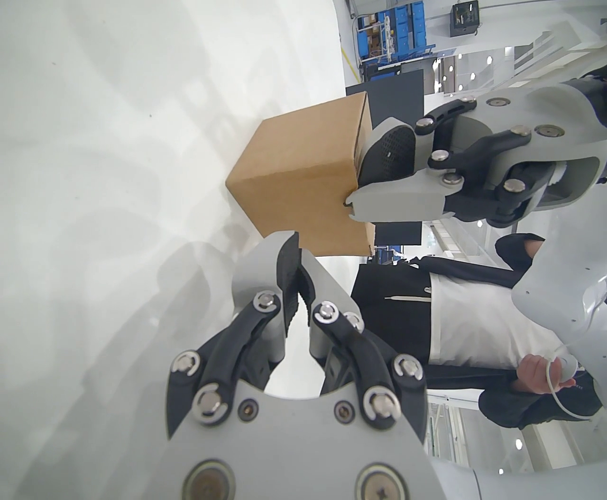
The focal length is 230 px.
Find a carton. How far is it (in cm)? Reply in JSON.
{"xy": [303, 180], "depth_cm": 13.4}
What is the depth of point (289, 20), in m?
0.236
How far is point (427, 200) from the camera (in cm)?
11.6
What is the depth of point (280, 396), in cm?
21.3
